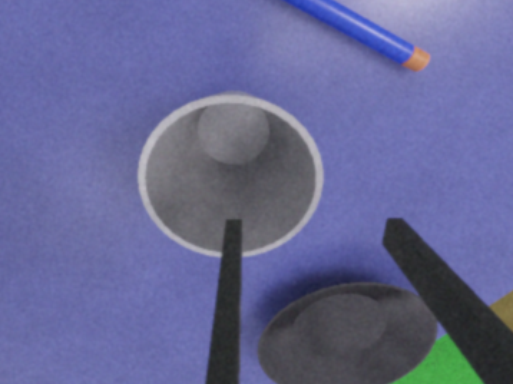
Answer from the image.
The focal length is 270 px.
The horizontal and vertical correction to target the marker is 3 centimetres right and 8 centimetres up.
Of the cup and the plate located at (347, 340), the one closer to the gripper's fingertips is the cup.
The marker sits 16 centimetres from the camera.
